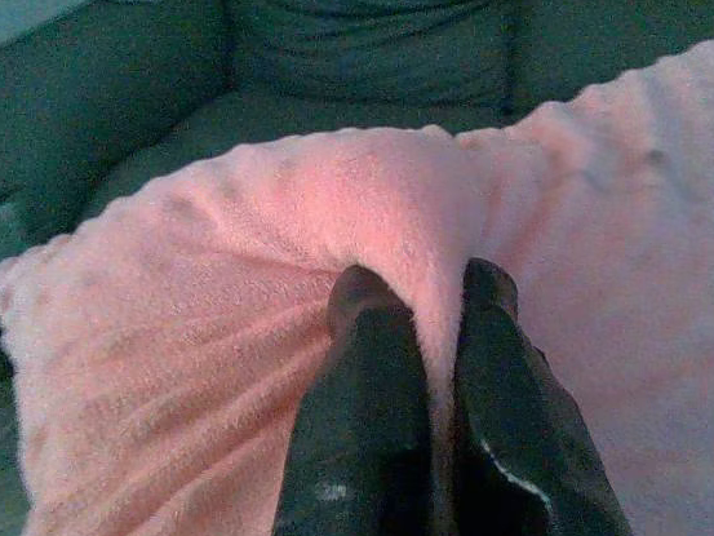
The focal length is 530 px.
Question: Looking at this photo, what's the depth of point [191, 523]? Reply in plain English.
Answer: It's roughly 8.6 centimeters from the lens.

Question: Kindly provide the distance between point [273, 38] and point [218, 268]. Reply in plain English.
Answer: Roughly 88.9 centimeters in a straight line.

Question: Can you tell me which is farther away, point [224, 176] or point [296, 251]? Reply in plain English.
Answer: Point [224, 176] sits farther back.

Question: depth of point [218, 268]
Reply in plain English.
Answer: 12.3 centimeters.

